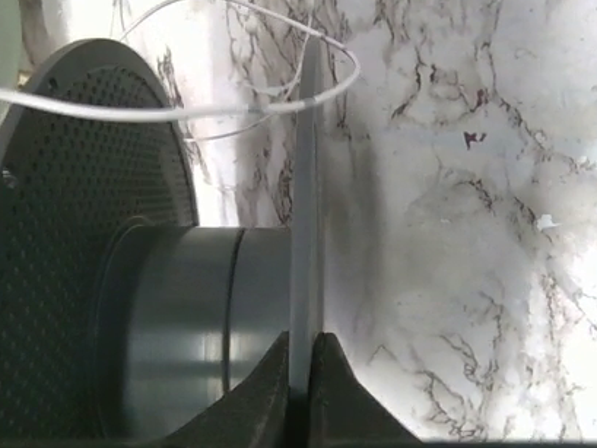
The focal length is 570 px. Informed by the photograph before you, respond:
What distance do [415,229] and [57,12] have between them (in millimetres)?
247

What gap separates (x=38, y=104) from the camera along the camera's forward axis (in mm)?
133

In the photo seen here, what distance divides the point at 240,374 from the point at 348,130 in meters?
0.146

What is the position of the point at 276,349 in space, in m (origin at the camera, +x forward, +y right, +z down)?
(0.127, -0.005, 0.028)

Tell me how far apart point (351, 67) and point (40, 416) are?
0.192 m

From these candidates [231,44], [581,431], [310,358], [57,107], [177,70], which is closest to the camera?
[310,358]

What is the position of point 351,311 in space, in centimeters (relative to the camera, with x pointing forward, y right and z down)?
(30.0, 2.8, 4.7)

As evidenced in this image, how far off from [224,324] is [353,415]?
0.252ft

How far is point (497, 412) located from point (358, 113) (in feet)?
0.524

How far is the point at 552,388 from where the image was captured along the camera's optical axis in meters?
0.251

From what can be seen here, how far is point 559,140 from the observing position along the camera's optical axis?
22.1 cm

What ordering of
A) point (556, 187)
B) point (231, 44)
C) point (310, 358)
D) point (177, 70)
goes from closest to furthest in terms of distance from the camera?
1. point (310, 358)
2. point (556, 187)
3. point (231, 44)
4. point (177, 70)

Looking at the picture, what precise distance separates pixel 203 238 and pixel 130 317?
33 mm

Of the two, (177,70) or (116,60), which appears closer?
(116,60)

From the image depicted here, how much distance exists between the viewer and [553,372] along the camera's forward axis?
0.815 feet

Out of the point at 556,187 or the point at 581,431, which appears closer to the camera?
the point at 556,187

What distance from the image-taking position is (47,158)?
13.8 cm

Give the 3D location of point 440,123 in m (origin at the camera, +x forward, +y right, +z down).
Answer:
(0.246, 0.061, -0.043)

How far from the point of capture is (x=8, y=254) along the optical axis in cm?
12.1

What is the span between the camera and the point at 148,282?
0.164m

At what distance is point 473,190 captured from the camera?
0.245m

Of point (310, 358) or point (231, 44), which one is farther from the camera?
point (231, 44)

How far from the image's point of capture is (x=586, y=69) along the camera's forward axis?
20.9 cm
